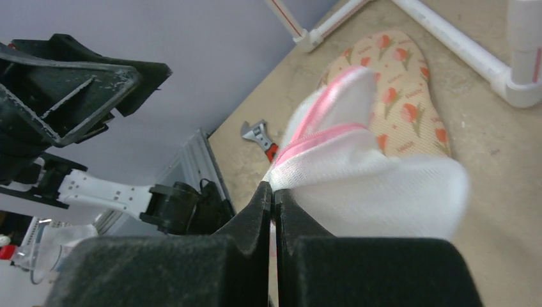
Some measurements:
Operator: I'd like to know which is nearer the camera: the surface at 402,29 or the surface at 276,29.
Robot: The surface at 402,29
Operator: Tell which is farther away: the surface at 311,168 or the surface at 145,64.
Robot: The surface at 145,64
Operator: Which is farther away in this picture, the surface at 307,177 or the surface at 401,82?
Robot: The surface at 401,82
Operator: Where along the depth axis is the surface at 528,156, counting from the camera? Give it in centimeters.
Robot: Roughly 30.9 centimeters
